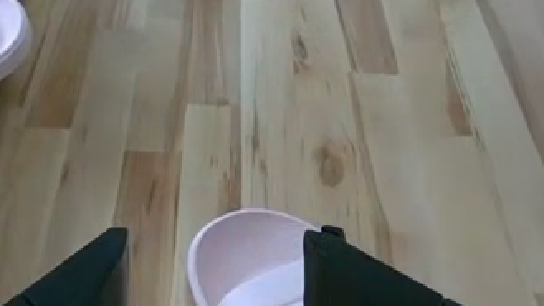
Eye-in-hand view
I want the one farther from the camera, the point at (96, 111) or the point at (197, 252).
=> Probably the point at (96, 111).
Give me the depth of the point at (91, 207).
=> Around 14.1 inches.
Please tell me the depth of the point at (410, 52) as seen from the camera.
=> Roughly 19.5 inches from the viewpoint.
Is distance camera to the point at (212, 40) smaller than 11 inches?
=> no
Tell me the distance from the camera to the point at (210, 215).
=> It's about 14.5 inches away.
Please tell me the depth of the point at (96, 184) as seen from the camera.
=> Depth: 14.6 inches.
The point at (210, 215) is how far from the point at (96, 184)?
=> That's roughly 3.4 inches.
